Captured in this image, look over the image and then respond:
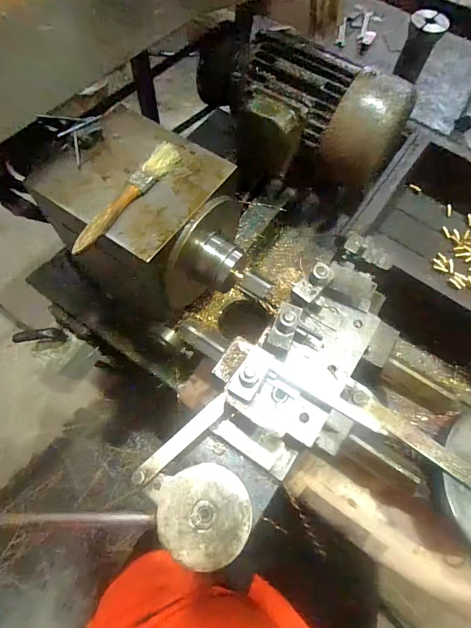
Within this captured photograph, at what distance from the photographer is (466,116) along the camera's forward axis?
0.668m

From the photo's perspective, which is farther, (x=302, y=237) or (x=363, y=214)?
(x=302, y=237)

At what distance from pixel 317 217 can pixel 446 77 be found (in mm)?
401

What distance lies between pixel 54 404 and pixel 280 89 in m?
1.241

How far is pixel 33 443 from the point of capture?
1.213m

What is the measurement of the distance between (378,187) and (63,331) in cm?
63.5

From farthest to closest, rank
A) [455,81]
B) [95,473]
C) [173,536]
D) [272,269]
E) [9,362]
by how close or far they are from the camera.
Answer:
[9,362] > [95,473] > [455,81] > [272,269] > [173,536]

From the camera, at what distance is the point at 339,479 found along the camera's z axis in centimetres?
52.1

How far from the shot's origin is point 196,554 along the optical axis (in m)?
0.352

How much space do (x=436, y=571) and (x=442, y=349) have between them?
317 mm

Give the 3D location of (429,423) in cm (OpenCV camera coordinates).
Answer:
(26.1, 14.7, 47.5)

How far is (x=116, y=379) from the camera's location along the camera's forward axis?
1.319 meters

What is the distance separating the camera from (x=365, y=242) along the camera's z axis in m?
0.504

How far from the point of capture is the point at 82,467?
1197mm

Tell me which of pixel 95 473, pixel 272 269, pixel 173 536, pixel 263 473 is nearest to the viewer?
pixel 173 536

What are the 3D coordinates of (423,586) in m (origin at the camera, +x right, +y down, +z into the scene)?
(0.254, 0.368, 0.477)

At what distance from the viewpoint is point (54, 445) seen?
4.023 feet

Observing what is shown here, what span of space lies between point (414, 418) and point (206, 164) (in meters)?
0.419

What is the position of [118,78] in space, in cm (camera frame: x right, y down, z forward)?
(-16.0, -32.1, 48.2)

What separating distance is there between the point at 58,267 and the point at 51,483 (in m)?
0.885

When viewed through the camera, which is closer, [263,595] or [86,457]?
[263,595]

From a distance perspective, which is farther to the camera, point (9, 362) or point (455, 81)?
point (9, 362)

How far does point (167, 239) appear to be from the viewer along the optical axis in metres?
0.353
